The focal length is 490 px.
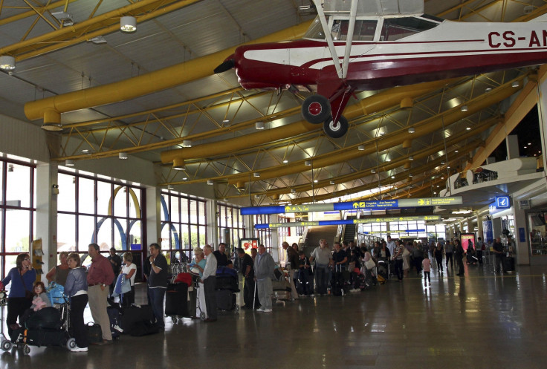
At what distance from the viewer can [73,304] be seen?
25.3 feet

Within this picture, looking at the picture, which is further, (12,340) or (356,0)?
(12,340)

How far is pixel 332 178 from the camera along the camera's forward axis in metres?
31.7

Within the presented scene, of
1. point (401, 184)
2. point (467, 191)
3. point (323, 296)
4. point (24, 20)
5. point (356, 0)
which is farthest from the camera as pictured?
point (401, 184)

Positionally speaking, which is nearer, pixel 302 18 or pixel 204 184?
pixel 302 18

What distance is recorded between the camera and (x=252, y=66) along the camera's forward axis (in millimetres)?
6531

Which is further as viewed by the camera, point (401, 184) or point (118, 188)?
point (401, 184)

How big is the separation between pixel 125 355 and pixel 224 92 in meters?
10.5

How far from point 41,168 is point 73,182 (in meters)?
2.61

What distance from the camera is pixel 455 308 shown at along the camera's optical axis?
33.2 ft

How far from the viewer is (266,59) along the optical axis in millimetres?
6523

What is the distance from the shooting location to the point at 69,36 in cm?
973

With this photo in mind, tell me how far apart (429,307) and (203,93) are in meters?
9.98

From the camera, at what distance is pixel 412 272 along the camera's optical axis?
25.7 meters

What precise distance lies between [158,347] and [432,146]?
2324 cm

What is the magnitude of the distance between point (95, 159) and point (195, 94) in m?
6.42

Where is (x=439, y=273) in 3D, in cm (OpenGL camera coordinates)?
(743, -399, -2188)

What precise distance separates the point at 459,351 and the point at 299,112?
11480 mm

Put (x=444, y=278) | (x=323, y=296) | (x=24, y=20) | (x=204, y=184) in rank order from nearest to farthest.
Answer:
(x=24, y=20), (x=323, y=296), (x=444, y=278), (x=204, y=184)

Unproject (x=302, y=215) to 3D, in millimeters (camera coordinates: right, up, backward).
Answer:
(2956, -3144, -49219)

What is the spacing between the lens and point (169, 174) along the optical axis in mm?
26234

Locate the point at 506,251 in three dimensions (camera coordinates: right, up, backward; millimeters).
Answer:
(10049, -2885, -21078)

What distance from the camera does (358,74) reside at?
6.06 m
